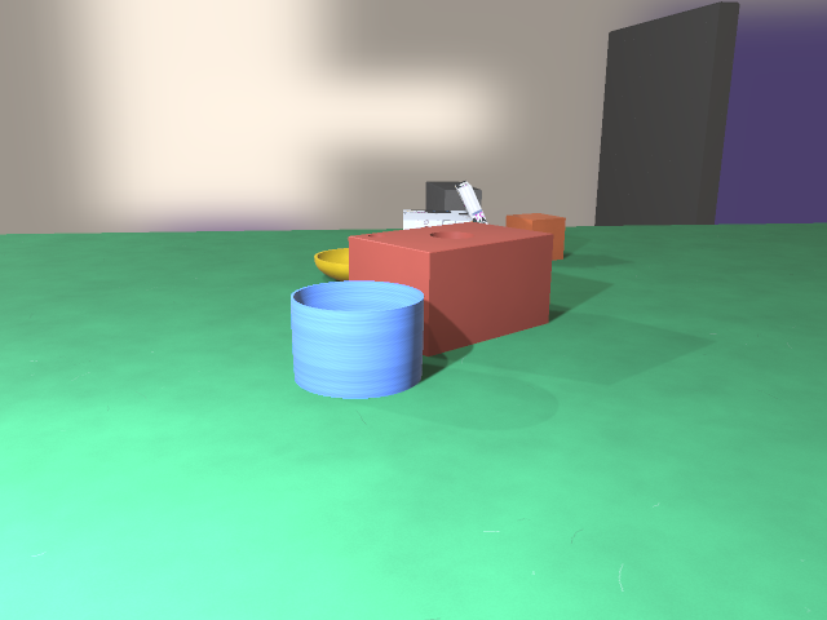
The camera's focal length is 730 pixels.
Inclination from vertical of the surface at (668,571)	90 degrees
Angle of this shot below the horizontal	15 degrees
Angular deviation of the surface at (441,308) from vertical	0 degrees
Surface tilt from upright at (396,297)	0 degrees
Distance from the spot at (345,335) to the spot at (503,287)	17.3 cm
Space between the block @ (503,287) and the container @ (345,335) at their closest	1.9 cm
